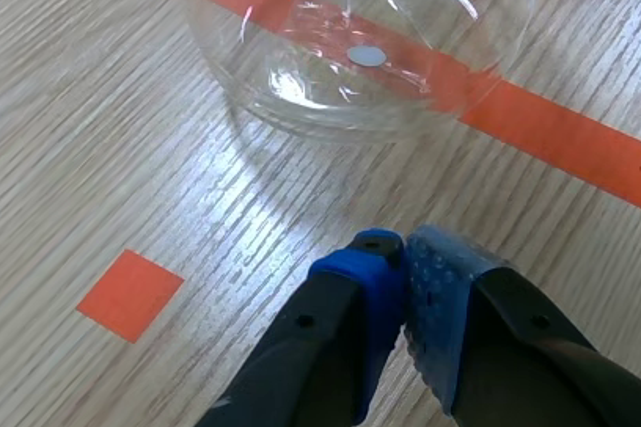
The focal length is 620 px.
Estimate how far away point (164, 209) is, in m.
0.169
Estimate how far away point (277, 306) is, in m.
0.153
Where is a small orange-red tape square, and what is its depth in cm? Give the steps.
Location: (132, 292)
Opposite edges: (106, 325), (153, 264)
Apparent size = sqrt((153 - 106)^2 + (325 - 264)^2) = 77 px
Physical size: about 1.9 cm
Distance = focal length * physical size / apparent size = 620 * 1.9 / 77 = 15.3 cm
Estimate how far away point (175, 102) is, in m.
0.187
